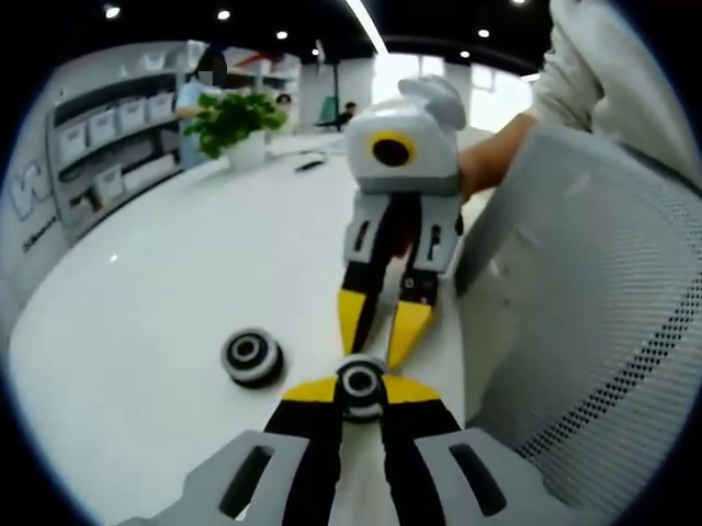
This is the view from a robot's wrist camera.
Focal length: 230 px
### Let me know the depth of the spot at x=321, y=91.
Approximately 3.809 meters

### Is the separation between the spot at x=358, y=231 and the camera under 0.088 meters? Return a boolean.
False

### the spot at x=292, y=93 or the spot at x=306, y=271 nearer to camera
The spot at x=306, y=271

### how far is it the spot at x=467, y=281 to the spot at x=292, y=93
Approximately 4.835 meters

### Quick one: the spot at x=467, y=281 nearer the lens than the spot at x=523, y=204? Return a boolean.
False

### Tell me the distance from the viewpoint to the spot at x=386, y=70.
Approximately 3.499 meters

